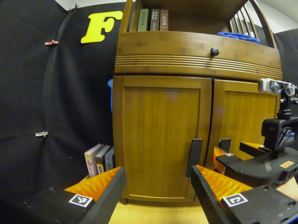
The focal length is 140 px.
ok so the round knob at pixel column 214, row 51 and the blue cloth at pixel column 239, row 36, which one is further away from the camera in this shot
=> The blue cloth is the farther one.
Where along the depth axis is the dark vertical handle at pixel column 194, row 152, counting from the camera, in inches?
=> That's 13.8 inches.
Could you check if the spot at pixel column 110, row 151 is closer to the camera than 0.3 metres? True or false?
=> false
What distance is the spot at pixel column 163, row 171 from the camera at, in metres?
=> Depth: 0.416 metres.
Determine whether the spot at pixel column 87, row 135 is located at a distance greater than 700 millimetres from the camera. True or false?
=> true
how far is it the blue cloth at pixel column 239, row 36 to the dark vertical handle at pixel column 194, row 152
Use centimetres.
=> Best guess: 51.9 centimetres.
